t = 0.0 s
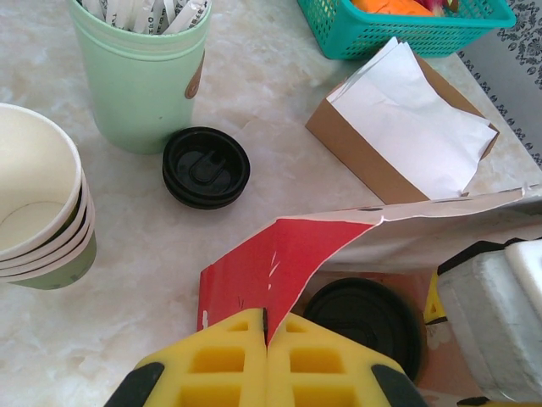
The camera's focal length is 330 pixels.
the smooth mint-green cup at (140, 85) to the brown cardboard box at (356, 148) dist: 25.9 centimeters.
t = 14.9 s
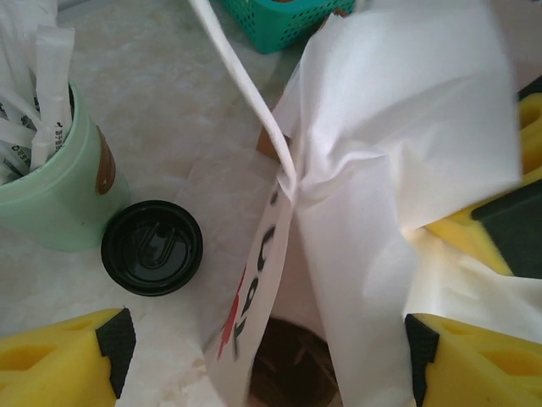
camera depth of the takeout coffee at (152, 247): 32.3 centimeters.
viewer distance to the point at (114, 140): 37.3 centimeters.
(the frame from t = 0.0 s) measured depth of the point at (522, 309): 9.2 centimeters.
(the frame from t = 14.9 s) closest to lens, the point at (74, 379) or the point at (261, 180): The point at (74, 379).
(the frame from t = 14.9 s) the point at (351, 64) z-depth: 10.9 centimeters.
